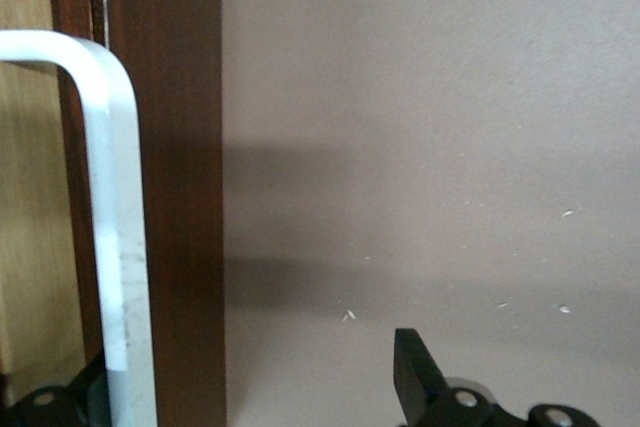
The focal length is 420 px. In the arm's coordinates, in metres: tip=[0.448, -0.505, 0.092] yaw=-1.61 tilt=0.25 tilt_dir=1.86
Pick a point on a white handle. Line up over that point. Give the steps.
White handle: at (100, 75)
Going straight down, the gripper lands at: (317, 264)
Error right in the image ≈ -0.025 m
Error up in the image ≈ 0.100 m
Image right, in the arm's axes = (cos(yaw), sin(yaw)) = (cos(-1.61), sin(-1.61)) = (-0.039, -0.999)
Image up, in the arm's axes = (-sin(yaw), cos(yaw)) = (0.999, -0.039)
Move = error right × image right + error up × image up = -0.025 × (-0.039, -0.999) + 0.100 × (0.999, -0.039) = (0.101, 0.021) m
Target = tip + move = (0.448, -0.505) + (0.101, 0.021) = (0.549, -0.484) m
Distance to move = √(0.101² + 0.021²) = 0.103 m
Already lined up (within 0.02 m)? 0.103 ≥ 0.02, so no
